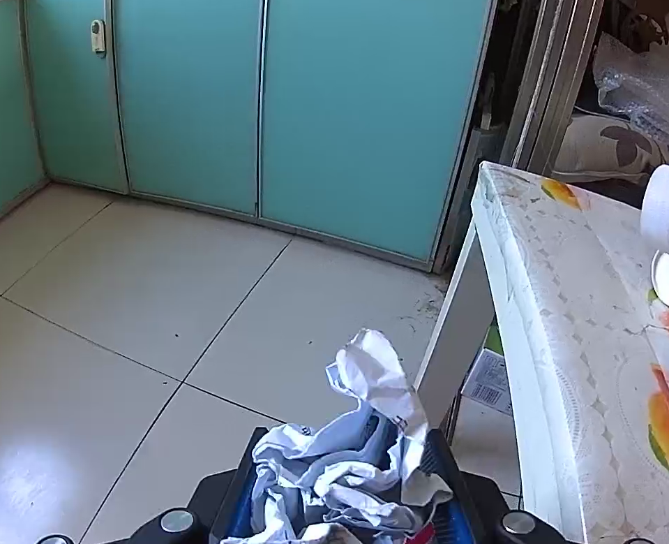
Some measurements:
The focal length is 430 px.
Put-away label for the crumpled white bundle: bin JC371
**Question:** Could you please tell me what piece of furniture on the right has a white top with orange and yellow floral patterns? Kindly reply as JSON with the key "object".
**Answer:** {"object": "table"}

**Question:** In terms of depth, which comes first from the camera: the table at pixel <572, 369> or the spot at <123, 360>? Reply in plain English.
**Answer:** The table at pixel <572, 369> is closer to the camera.

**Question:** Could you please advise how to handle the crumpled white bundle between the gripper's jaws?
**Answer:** Please keep a gentle but steady grip and move slowly so that no loose folds slip out or snag.

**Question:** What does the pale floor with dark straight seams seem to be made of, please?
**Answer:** Smooth floor tiles

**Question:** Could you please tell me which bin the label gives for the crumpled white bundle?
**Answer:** Bin JC371

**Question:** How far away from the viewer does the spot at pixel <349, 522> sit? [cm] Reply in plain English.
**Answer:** Its depth is about 6.8 cm.

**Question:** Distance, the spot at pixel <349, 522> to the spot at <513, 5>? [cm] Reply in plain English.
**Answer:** Around 108.1 cm.

